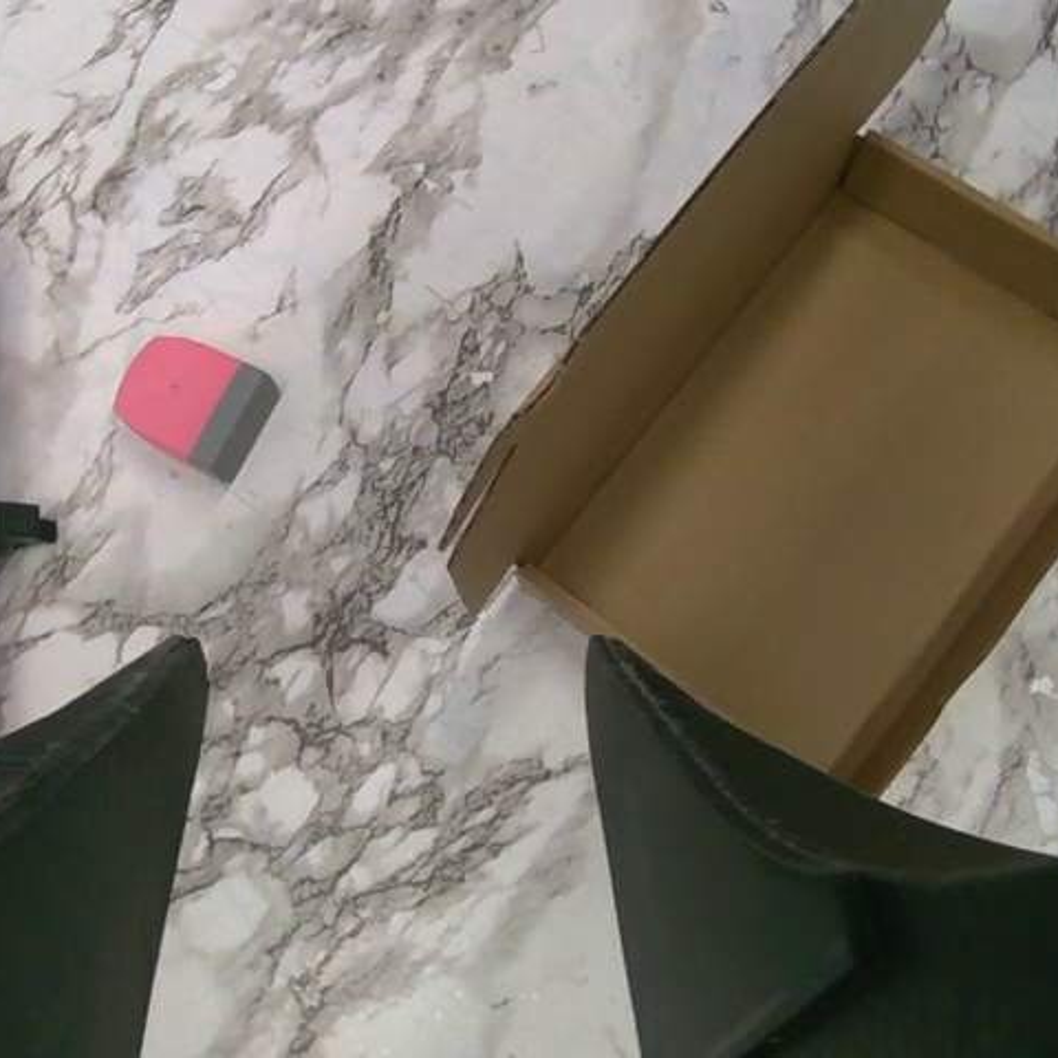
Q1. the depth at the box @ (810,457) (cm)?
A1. 34.3cm.

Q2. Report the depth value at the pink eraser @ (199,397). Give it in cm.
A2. 35.4cm.

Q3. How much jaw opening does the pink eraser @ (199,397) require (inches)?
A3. 2.2in.

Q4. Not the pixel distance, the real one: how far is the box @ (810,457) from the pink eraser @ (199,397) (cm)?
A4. 22.4cm.

